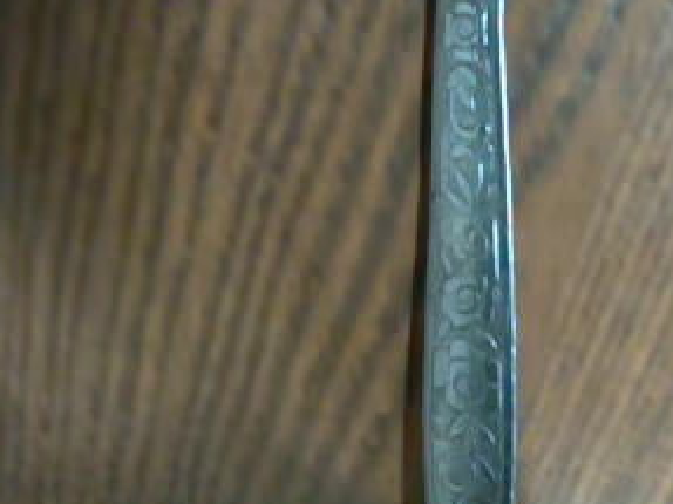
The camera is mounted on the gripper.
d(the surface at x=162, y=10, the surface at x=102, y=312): 1.3 inches
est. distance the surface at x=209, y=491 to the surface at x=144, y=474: 0.3 inches
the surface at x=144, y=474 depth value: 3.8 inches
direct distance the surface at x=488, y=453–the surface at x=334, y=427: 0.7 inches
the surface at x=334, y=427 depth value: 3.5 inches
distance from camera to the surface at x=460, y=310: 3.2 inches
